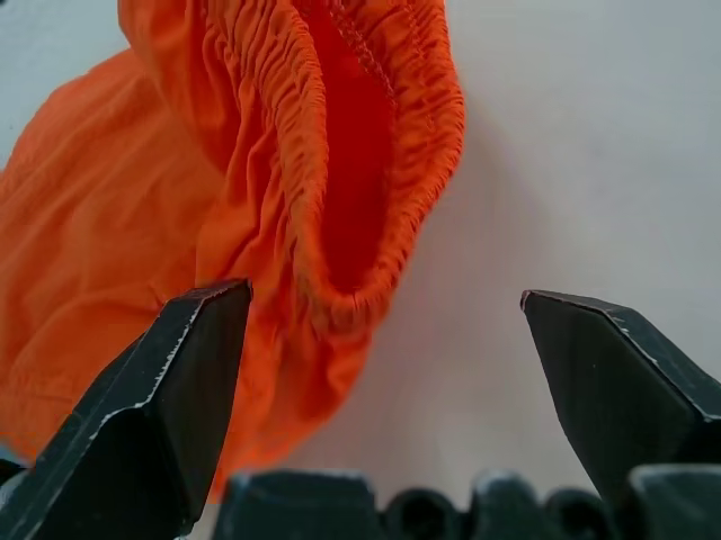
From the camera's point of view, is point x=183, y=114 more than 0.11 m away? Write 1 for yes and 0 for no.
1

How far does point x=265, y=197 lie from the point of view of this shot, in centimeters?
Somewhere near 14.4 cm.

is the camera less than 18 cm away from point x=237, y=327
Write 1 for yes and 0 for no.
1

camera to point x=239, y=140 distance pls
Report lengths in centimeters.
Around 15.8 cm.

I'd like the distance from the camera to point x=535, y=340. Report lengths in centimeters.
9.8 cm or so.

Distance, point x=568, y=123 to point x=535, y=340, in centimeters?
roughly 11.6 cm

